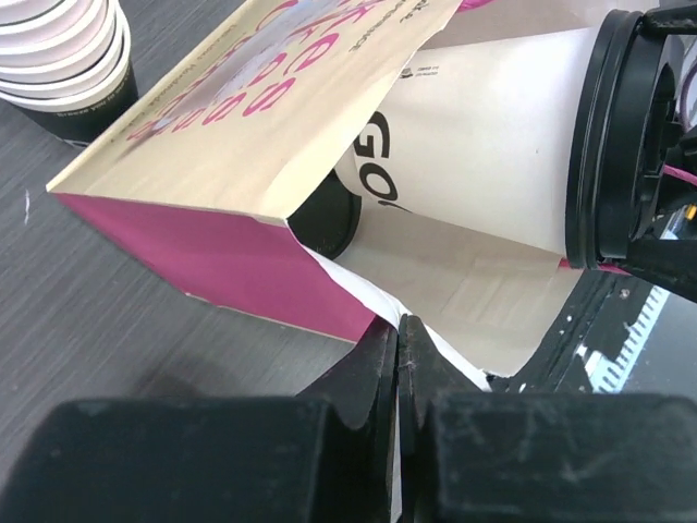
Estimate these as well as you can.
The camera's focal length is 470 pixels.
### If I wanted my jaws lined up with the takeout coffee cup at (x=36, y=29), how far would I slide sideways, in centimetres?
left by 16.1

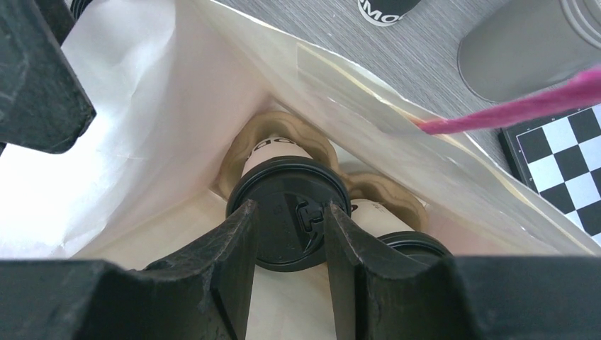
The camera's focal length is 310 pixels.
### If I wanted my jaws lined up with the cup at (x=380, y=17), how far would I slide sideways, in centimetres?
right by 10.4

